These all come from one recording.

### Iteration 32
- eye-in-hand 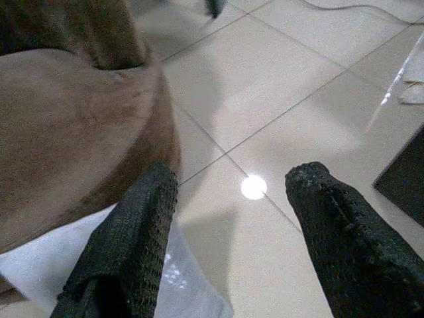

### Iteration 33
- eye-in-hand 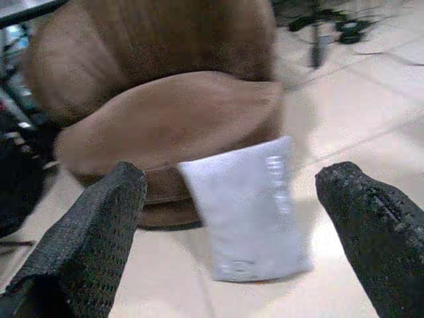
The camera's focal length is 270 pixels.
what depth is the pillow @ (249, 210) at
Its depth is about 659 mm.

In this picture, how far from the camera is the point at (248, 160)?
Somewhere near 663 mm.

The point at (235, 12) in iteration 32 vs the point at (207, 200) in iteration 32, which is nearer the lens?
The point at (207, 200) in iteration 32 is closer.

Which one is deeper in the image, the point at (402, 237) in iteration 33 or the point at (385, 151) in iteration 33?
The point at (385, 151) in iteration 33 is farther.

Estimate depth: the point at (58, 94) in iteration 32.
It's roughly 514 mm from the lens.

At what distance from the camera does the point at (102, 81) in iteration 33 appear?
It's about 1015 mm away.

